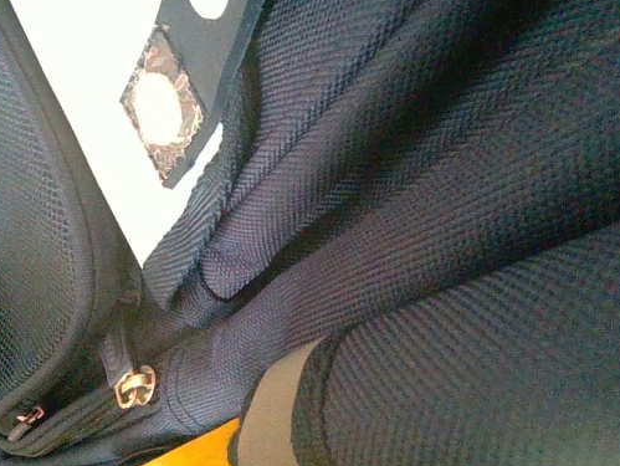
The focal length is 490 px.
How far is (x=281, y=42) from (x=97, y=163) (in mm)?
65

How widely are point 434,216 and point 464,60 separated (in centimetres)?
2.2

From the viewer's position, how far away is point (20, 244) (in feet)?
0.459

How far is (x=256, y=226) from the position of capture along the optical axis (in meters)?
0.087

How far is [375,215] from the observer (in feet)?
0.234

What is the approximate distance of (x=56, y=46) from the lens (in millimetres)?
119

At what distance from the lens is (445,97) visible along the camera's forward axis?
70mm

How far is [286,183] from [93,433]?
107mm

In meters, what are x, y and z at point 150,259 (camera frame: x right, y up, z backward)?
(-0.035, -0.006, -0.106)

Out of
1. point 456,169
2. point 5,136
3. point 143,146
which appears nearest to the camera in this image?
point 456,169

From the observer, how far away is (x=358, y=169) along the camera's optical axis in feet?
0.259

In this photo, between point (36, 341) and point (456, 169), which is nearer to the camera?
point (456, 169)

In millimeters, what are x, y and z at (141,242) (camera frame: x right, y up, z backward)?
(-41, -2, -116)

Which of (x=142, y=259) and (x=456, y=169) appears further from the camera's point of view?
(x=142, y=259)

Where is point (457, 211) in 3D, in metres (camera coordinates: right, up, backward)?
(0.018, 0.002, -0.060)

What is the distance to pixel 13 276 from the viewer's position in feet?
0.478

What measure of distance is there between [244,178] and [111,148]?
0.155 ft

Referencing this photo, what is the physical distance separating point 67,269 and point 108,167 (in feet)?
0.101

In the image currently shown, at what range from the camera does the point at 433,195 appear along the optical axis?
0.207 ft

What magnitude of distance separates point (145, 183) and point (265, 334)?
0.048 metres

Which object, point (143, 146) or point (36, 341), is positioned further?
point (36, 341)

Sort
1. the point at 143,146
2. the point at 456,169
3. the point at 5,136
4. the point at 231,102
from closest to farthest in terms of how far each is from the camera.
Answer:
the point at 456,169 < the point at 231,102 < the point at 143,146 < the point at 5,136

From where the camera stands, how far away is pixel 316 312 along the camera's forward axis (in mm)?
75
